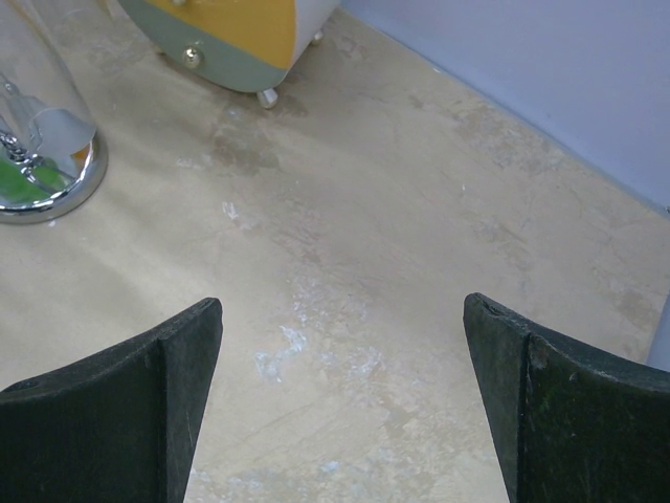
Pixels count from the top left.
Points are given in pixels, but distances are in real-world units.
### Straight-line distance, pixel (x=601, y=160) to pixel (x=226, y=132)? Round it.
20 in.

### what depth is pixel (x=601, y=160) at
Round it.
22 in.

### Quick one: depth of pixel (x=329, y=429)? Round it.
16 in.

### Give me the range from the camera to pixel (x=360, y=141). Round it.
20 in.

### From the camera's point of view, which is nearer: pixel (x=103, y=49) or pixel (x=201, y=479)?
Pixel (x=201, y=479).

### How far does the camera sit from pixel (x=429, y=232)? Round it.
19 in.

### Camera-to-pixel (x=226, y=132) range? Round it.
19 in.

